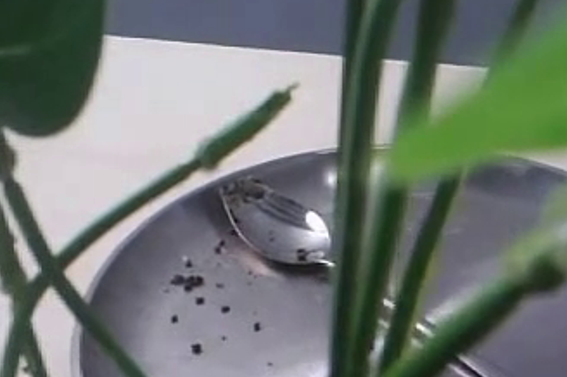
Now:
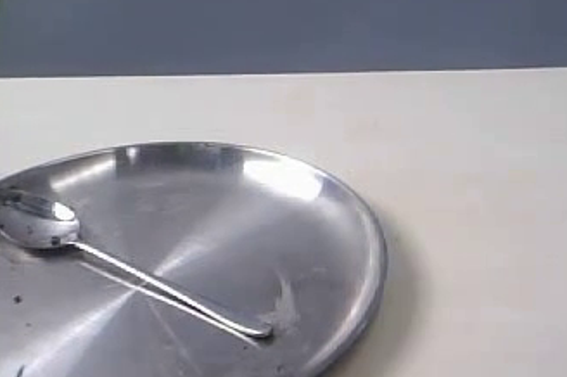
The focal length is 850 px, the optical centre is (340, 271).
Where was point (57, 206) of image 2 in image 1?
[308, 212]
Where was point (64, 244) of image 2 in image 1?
[313, 262]
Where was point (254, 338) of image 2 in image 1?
out of view
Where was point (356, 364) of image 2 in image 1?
out of view
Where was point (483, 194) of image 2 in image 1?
out of view
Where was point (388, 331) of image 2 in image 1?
out of view
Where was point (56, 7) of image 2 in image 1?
out of view
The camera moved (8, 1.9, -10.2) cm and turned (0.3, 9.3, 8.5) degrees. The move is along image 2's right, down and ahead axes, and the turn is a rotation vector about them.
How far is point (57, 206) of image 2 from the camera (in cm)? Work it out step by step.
In image 1: (308, 212)
Lens distortion: small
Corrected for the turn = (308, 212) rotated by (-0.3, -9.3, -8.5) degrees = (160, 231)
Parallax in x = 160 - 57 = 103 px
Pixels from centre = 160 - 340 = -180 px
Depth = (focal length * move right - pixels from centre * move ahead) / parallax = (850 * 8 - (-180) * (-10.2)) / 103 = (6800 - 1836) / 103 = 4964 / 103 = 48.2 cm
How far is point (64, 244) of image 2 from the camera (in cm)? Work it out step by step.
In image 1: (313, 262)
Lens distortion: small
Corrected for the turn = (313, 262) rotated by (-0.3, -9.3, -8.5) degrees = (173, 281)
Parallax in x = 173 - 64 = 109 px
Pixels from centre = 173 - 340 = -167 px
Depth = (focal length * move right - pixels from centre * move ahead) / parallax = (850 * 8 - (-167) * (-10.2)) / 109 = (6800 - 1703.4) / 109 = 5096.6 / 109 = 46.8 cm
